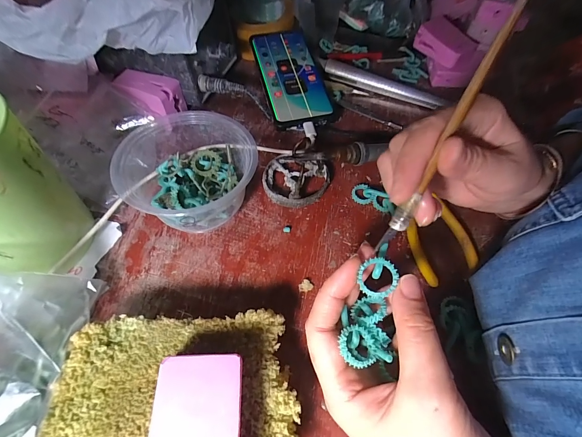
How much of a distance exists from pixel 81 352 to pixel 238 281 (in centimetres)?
11.3

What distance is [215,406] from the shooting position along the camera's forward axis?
0.154 meters

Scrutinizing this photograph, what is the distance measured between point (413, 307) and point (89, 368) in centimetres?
19.3

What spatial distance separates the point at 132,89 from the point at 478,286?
37.9cm

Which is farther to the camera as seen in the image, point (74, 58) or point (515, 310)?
point (74, 58)

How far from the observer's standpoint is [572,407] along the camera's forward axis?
0.462ft

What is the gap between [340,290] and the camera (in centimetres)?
17.2

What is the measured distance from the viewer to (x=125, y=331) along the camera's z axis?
0.631 feet

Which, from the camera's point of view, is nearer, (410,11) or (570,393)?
(570,393)

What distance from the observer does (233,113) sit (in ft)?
1.262

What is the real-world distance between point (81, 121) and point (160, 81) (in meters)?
0.096

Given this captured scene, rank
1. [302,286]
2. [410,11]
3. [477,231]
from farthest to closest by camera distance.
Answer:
[410,11]
[477,231]
[302,286]

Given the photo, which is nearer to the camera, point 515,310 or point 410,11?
point 515,310

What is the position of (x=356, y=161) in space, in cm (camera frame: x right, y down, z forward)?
(6.5, -5.7, 29.5)

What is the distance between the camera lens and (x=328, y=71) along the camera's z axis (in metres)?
0.408

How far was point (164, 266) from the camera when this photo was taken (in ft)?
0.853

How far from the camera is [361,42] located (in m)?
0.444

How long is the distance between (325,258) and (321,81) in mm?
237

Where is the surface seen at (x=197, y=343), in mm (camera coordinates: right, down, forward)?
(-58, 79, 186)

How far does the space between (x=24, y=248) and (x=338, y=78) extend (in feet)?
1.264

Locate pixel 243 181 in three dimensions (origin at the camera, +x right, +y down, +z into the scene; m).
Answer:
(-0.038, -0.029, 0.240)

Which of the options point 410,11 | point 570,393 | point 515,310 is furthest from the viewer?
point 410,11

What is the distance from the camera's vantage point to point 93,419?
164 millimetres
